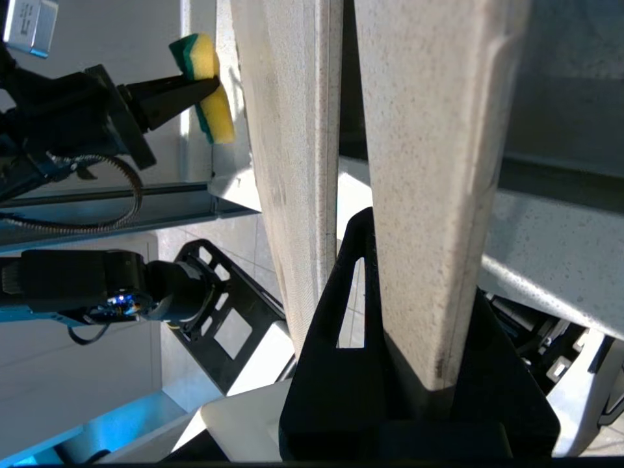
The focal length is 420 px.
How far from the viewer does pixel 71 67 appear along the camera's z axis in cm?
55.7

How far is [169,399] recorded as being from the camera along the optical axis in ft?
9.50

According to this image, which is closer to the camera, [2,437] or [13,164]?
[13,164]

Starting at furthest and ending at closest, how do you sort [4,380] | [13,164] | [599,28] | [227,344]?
1. [4,380]
2. [227,344]
3. [599,28]
4. [13,164]

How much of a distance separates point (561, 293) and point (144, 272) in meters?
0.49

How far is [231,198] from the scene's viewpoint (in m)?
0.66

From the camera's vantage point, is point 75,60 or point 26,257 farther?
point 75,60

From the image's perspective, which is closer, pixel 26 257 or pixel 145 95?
pixel 145 95

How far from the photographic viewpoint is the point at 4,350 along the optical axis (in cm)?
228.8

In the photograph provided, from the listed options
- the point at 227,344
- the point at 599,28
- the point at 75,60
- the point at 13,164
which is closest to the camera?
the point at 13,164

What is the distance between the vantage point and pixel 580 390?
0.88 m

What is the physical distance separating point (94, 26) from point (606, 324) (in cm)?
66.3

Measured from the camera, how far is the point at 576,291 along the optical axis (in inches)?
13.32

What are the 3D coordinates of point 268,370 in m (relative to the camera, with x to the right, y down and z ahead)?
(-0.058, 0.185, 0.578)

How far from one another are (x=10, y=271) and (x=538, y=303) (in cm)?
52.4

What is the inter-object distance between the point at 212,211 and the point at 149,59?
257 mm

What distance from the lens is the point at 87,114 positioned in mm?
340

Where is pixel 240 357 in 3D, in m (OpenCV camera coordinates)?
(-0.103, 0.178, 0.616)

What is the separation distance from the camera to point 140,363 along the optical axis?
9.249 feet

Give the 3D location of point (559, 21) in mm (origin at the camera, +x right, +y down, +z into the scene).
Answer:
(304, -261, 488)

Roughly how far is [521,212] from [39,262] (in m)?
0.49

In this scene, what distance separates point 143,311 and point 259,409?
0.897 ft

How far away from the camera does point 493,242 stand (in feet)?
1.24
